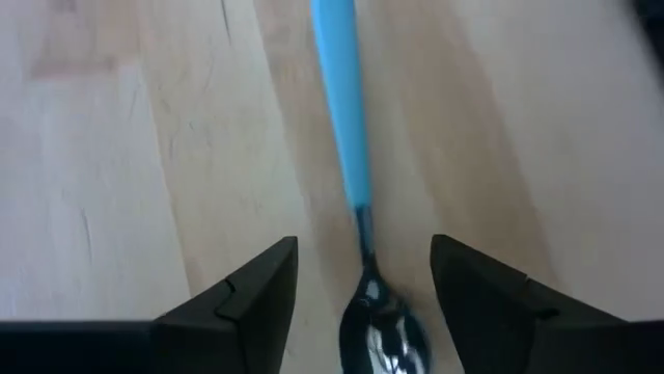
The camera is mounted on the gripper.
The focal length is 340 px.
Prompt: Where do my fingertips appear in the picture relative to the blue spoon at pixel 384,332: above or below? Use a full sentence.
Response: In the picture, the fingertips are above the blue spoon at pixel 384,332.

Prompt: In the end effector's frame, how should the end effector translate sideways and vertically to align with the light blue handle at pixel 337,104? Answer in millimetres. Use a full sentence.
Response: The alignment correction needed for the light blue handle at pixel 337,104 in the gripper's frame is 9 mm left and 44 mm up.

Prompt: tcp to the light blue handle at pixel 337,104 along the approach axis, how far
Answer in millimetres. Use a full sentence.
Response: For the fingertips to be even with the light blue handle at pixel 337,104, the arm must advance 22 mm.

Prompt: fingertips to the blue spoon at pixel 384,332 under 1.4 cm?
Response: No

